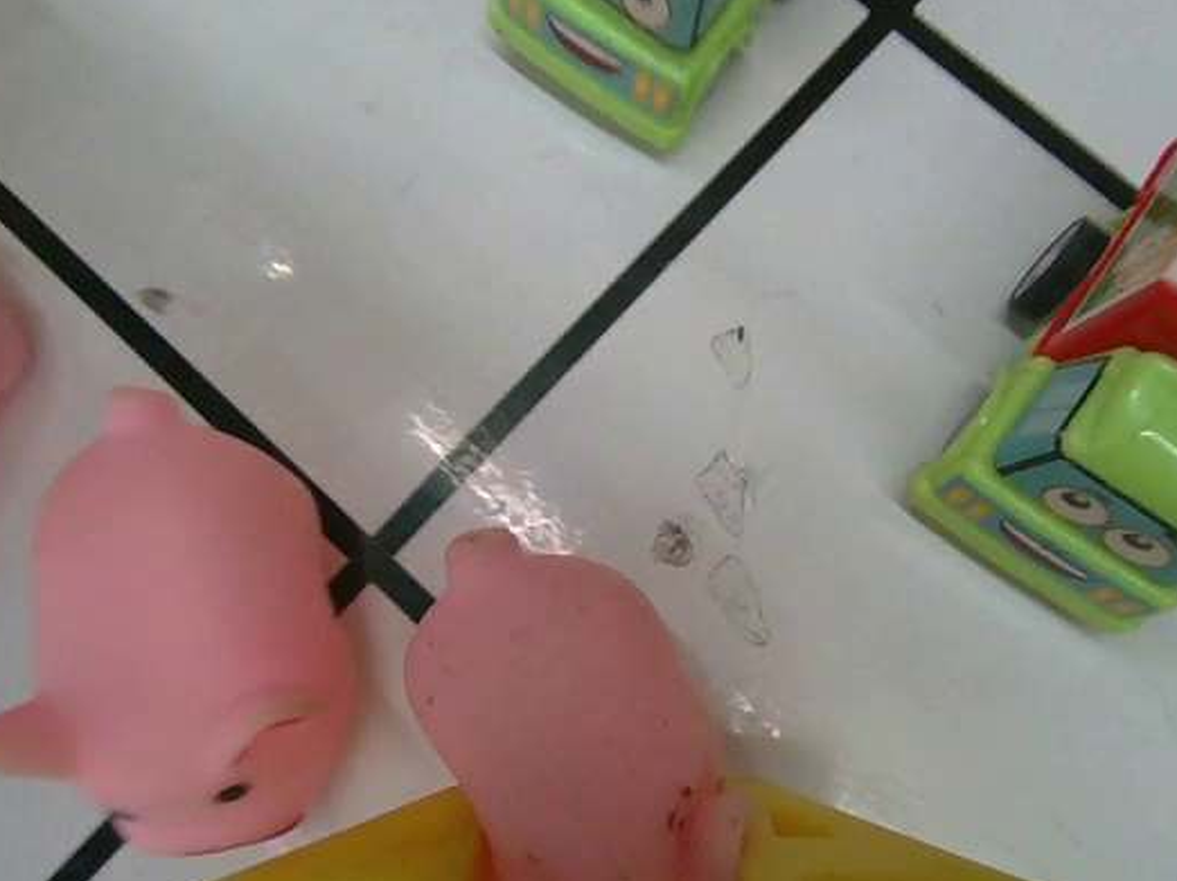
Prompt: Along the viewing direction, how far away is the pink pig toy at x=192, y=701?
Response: About 8.5 centimeters.

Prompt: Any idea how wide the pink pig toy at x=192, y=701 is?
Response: About 3.6 centimeters.

